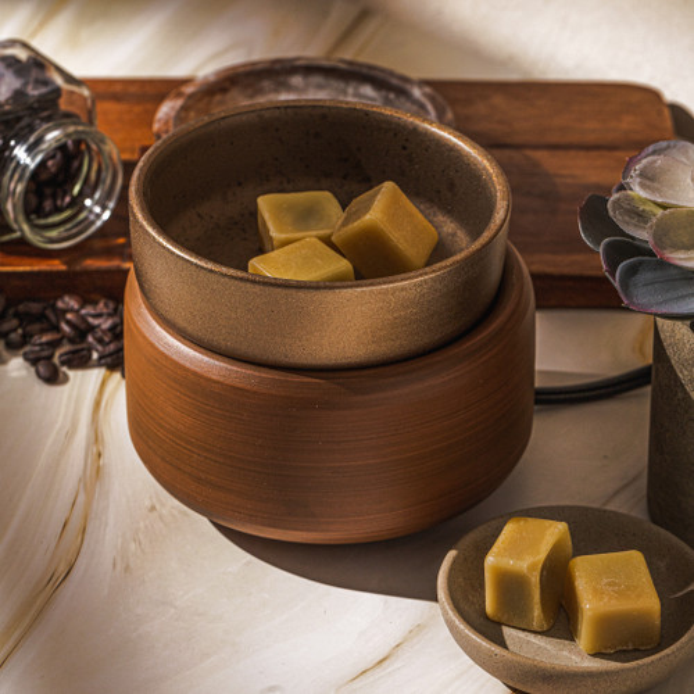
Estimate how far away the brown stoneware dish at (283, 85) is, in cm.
91.0
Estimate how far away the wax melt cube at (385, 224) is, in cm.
69.9
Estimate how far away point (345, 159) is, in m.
0.70
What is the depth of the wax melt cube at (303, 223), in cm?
71.9
